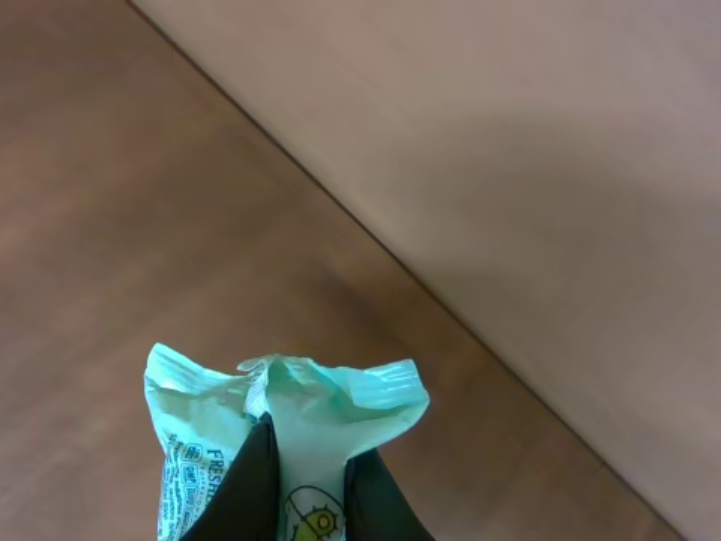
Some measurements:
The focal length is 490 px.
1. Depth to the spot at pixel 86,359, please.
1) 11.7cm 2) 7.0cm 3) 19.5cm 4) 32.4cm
3)
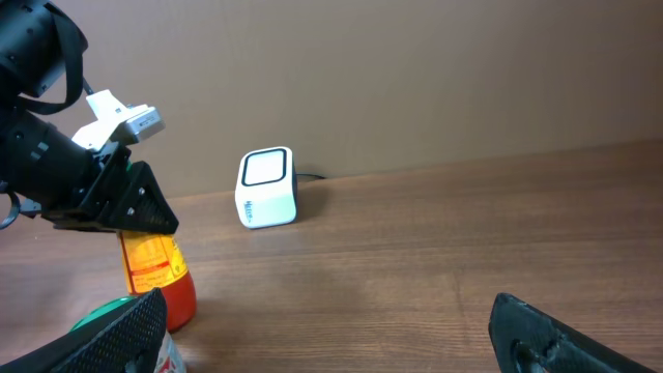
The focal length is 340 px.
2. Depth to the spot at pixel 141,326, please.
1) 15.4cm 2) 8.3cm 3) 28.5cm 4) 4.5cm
2)
